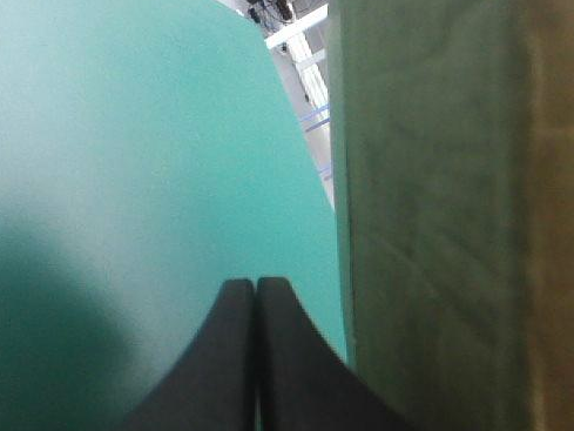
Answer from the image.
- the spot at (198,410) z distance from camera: 7.4 cm.
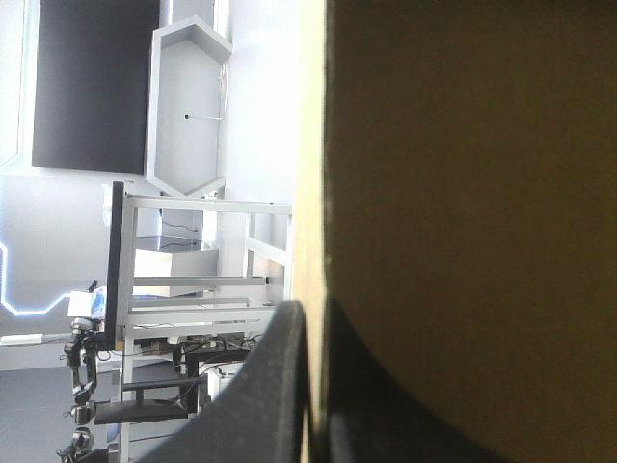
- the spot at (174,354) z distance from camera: 296.1 cm.
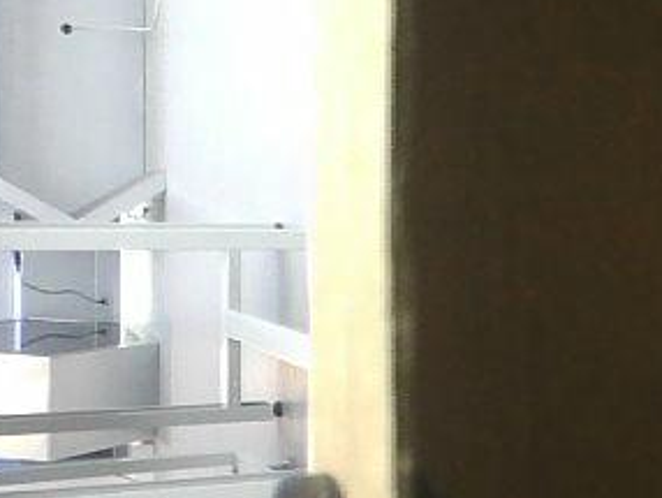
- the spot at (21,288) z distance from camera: 591.6 cm.
